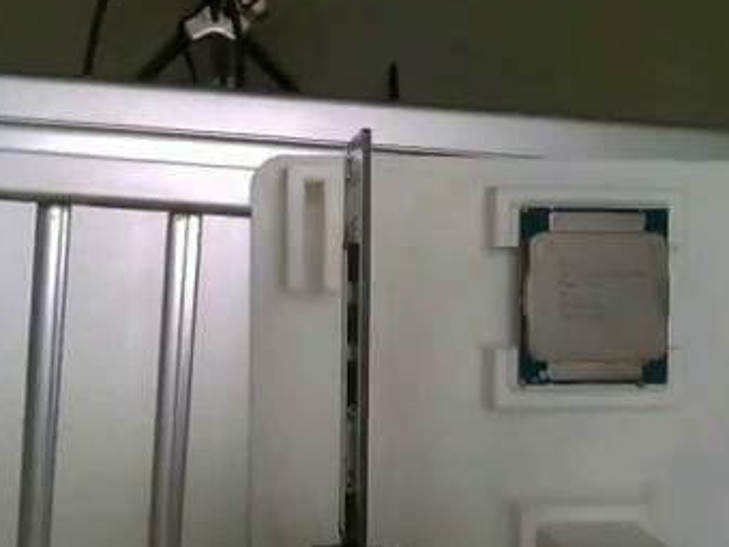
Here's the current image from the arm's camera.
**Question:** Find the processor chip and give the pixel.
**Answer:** x=592, y=292

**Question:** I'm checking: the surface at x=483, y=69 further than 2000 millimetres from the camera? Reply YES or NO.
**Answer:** NO.

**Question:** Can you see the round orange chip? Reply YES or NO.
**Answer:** NO.

